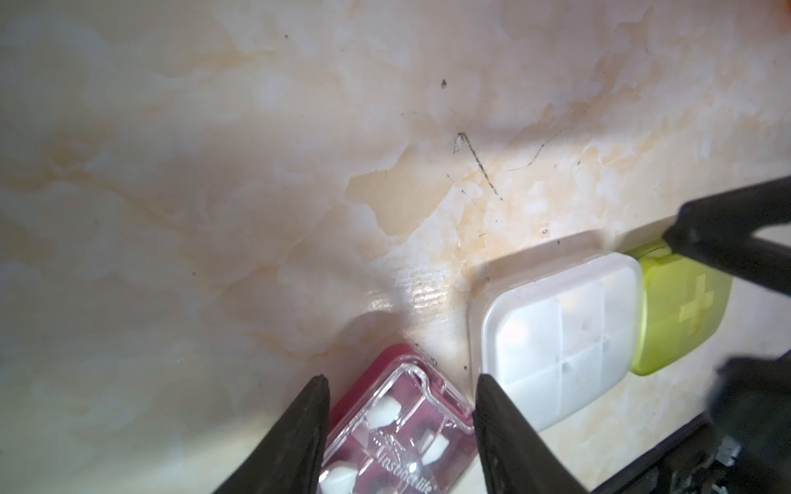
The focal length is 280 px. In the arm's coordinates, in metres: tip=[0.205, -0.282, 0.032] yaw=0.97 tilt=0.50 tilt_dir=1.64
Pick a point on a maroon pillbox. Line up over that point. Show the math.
Maroon pillbox: at (368, 376)
Going straight down, the gripper lands at: (388, 382)
Offset right in the picture ≈ -0.005 m
Offset up in the picture ≈ -0.001 m
Picture right, in the arm's axes = (cos(yaw), sin(yaw)) = (cos(0.97), sin(0.97)) = (0.565, 0.825)
Picture up, in the arm's axes = (-sin(yaw), cos(yaw)) = (-0.825, 0.565)
Move = offset right × picture right + offset up × picture up = -0.005 × (0.565, 0.825) + (-0.001) × (-0.825, 0.565) = (-0.002, -0.005) m
Target = tip + move = (0.205, -0.282) + (-0.002, -0.005) = (0.203, -0.287) m
Distance to move = √((-0.002)² + (-0.005)²) = 0.005 m
Lined up before moving (within 0.02 m)? 0.005 < 0.02, so yes
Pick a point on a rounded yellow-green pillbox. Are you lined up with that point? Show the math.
Rounded yellow-green pillbox: at (668, 329)
Going straight down, the gripper lands at: (388, 382)
Offset right in the picture ≈ 0.170 m
Offset up in the picture ≈ -0.009 m (measured parallel to the ground, though from here the point appears above the landing spot)
Picture right, in the arm's axes = (cos(yaw), sin(yaw)) = (cos(0.97), sin(0.97)) = (0.565, 0.825)
Picture up, in the arm's axes = (-sin(yaw), cos(yaw)) = (-0.825, 0.565)
Move = offset right × picture right + offset up × picture up = 0.170 × (0.565, 0.825) + (-0.009) × (-0.825, 0.565) = (0.103, 0.135) m
Target = tip + move = (0.205, -0.282) + (0.103, 0.135) = (0.308, -0.147) m
Distance to move = √(0.103² + 0.135²) = 0.170 m
Lined up (within 0.02 m)? 0.170 ≥ 0.02, so no
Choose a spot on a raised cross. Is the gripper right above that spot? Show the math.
Raised cross: at (695, 305)
Going straight down, the gripper lands at: (388, 382)
Offset right in the picture ≈ 0.194 m
Offset up in the picture ≈ 0.001 m
Picture right, in the arm's axes = (cos(yaw), sin(yaw)) = (cos(0.97), sin(0.97)) = (0.565, 0.825)
Picture up, in the arm's axes = (-sin(yaw), cos(yaw)) = (-0.825, 0.565)
Move = offset right × picture right + offset up × picture up = 0.194 × (0.565, 0.825) + 0.001 × (-0.825, 0.565) = (0.109, 0.161) m
Target = tip + move = (0.205, -0.282) + (0.109, 0.161) = (0.314, -0.121) m
Distance to move = √(0.109² + 0.161²) = 0.194 m
Lined up (within 0.02 m)? 0.194 ≥ 0.02, so no
